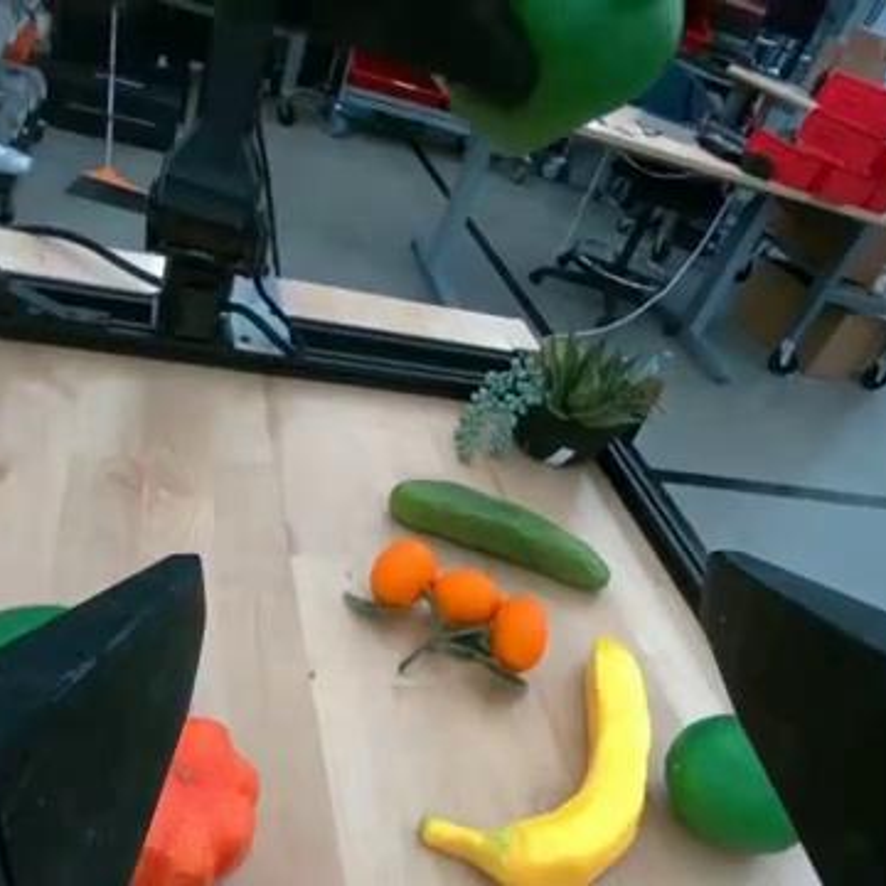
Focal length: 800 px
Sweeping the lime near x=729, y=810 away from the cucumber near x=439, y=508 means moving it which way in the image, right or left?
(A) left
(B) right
(B)

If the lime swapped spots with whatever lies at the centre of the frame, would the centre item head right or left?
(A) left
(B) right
(B)

